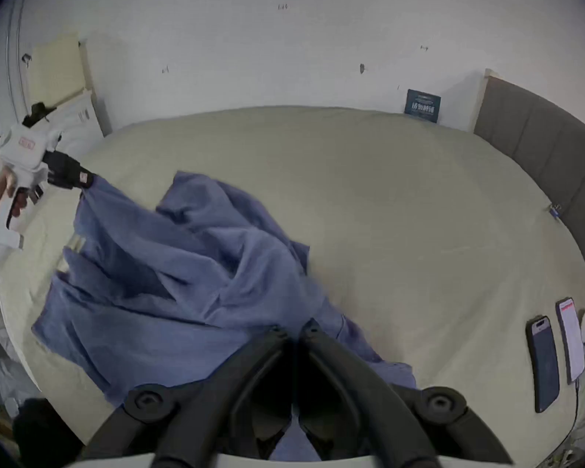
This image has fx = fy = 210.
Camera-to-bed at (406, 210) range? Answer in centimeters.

31.2 cm

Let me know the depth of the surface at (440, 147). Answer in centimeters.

48.9 cm

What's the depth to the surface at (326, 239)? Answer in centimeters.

28.2 cm

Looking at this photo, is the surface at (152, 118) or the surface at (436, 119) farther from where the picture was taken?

the surface at (152, 118)

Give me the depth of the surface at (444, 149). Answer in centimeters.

48.0 cm

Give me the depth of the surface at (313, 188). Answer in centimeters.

36.0 cm

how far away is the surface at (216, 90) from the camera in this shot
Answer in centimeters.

82.4 cm

